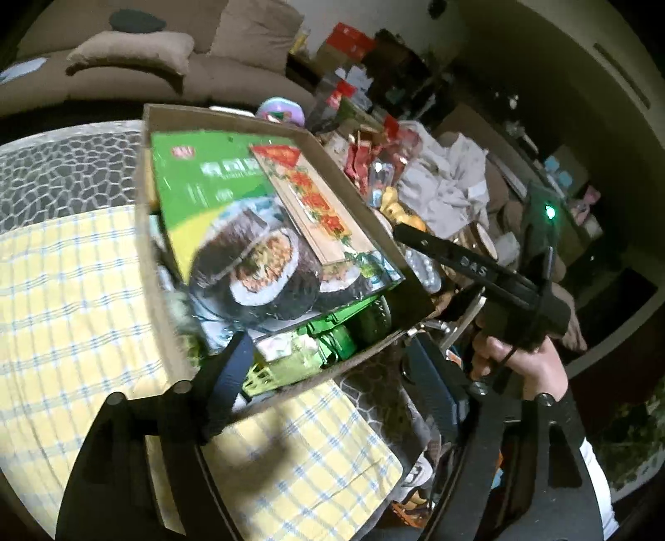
**Find the distance between the spot at pixel 311,48 and the camera. I need it in m.**
approx. 1.542 m

**What's the range from the camera to the spot at pixel 341,405 in m?**
approx. 0.339 m

**Could you check which is nearer to the camera, the spot at pixel 394,137 or the spot at pixel 125,199?**
the spot at pixel 125,199

**Which has more distance from the camera: the spot at pixel 450,261 or the spot at pixel 466,117?**
the spot at pixel 466,117

